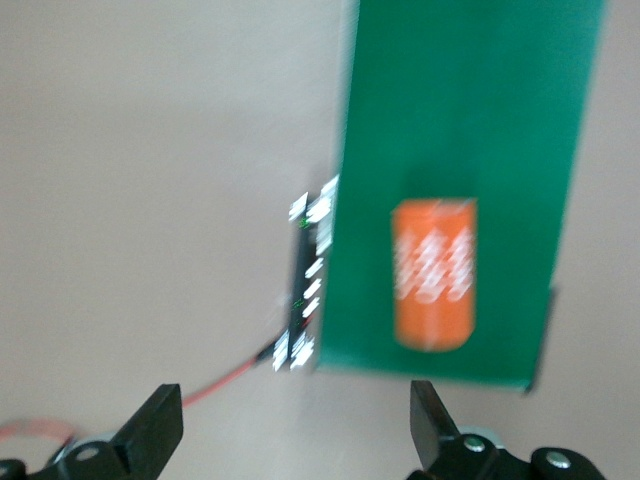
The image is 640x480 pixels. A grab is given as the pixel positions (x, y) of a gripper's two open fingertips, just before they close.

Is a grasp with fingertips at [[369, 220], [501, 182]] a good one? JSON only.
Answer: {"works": false, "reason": "slips"}

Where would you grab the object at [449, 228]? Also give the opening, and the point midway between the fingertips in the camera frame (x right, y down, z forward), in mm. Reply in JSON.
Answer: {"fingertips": [[380, 279], [483, 273]], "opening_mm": 65, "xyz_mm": [69, 21, 249]}

